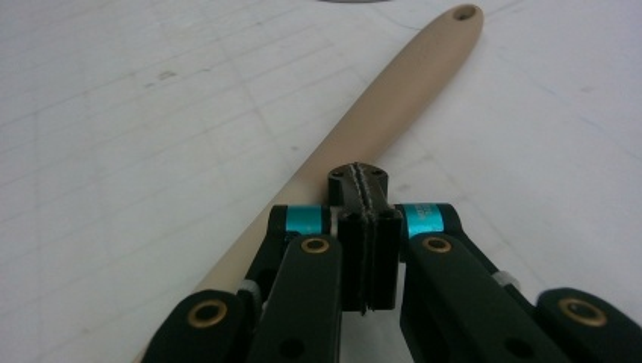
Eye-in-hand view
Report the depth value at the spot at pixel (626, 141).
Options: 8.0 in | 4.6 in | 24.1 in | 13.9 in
4.6 in
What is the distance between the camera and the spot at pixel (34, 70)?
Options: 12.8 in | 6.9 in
6.9 in
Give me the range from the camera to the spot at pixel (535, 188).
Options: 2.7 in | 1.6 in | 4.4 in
4.4 in
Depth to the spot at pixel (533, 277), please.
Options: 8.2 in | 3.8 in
3.8 in
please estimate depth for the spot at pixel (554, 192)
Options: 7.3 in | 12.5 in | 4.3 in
4.3 in
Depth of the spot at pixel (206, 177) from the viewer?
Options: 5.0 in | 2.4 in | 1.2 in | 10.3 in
5.0 in
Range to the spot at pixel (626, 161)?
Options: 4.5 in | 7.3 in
4.5 in
